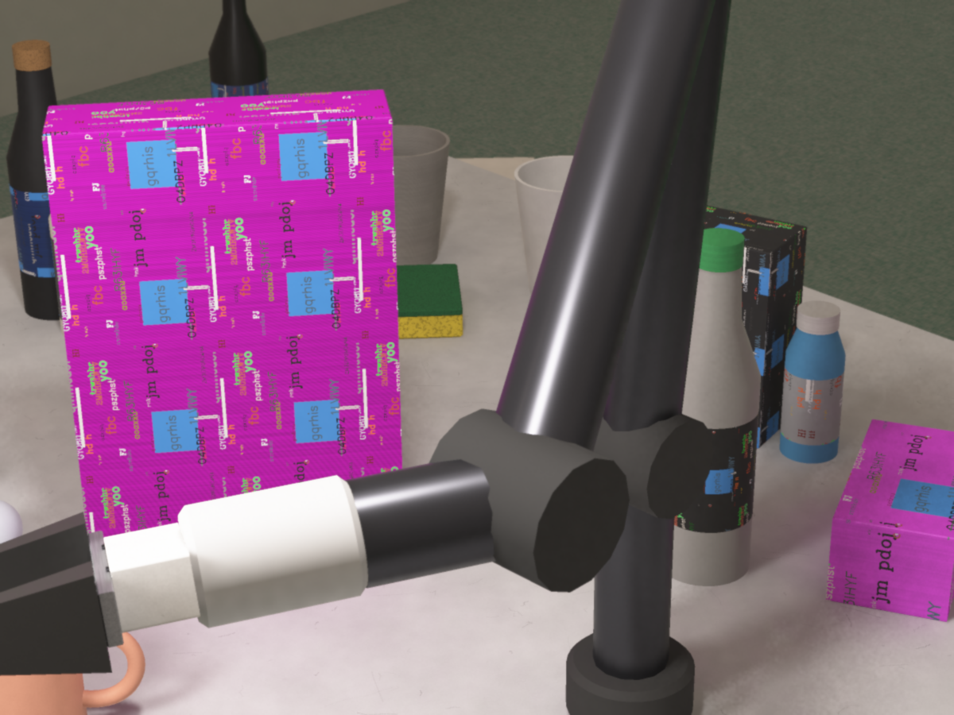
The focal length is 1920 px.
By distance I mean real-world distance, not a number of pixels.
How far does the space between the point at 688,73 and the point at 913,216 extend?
337.8cm

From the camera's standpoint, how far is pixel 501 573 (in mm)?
1259

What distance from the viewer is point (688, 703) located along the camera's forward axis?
3.613 ft

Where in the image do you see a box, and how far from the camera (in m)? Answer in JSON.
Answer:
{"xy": [225, 295], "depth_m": 1.170}

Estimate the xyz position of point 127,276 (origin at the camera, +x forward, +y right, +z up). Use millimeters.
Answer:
(1156, -210, 49)

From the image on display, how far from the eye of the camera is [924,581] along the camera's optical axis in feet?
3.92

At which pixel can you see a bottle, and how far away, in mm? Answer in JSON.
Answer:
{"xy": [727, 415], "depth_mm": 1190}

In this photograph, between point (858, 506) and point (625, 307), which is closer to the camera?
point (625, 307)

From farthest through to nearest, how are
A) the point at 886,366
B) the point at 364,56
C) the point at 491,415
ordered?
1. the point at 364,56
2. the point at 886,366
3. the point at 491,415

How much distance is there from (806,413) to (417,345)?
0.35m

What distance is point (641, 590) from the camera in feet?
3.49

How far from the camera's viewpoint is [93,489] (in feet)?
3.98

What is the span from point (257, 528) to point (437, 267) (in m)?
0.94

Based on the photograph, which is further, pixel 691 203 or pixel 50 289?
pixel 50 289

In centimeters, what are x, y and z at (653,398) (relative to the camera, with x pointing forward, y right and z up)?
(101.7, 9.4, -2.2)

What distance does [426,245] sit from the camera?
171.5cm

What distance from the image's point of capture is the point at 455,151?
454.1 centimetres

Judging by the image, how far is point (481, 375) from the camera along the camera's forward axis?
1524 mm

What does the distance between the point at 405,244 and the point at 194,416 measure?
0.53m
